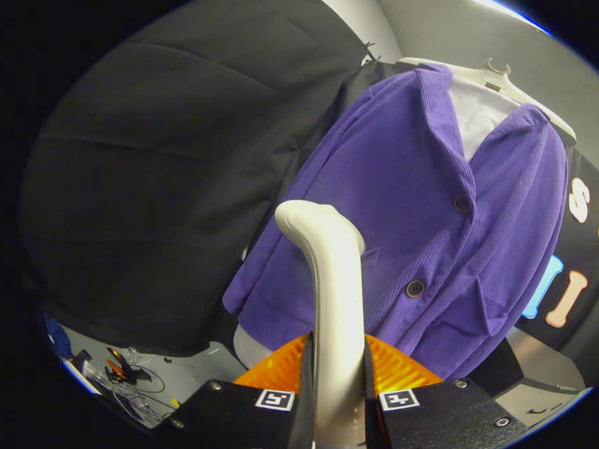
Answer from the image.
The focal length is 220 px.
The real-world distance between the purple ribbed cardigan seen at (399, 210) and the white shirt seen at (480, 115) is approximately 218 mm.
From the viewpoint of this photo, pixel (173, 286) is 708 mm away.
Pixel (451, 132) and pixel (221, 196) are 685 mm apart.
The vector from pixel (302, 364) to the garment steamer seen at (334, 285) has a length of 55 mm.
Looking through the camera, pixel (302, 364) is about 92 mm away.
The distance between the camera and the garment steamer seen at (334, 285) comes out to 125 mm.
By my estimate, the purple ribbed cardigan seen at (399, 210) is 225 mm from the camera.
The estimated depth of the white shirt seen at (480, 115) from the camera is 201 mm.
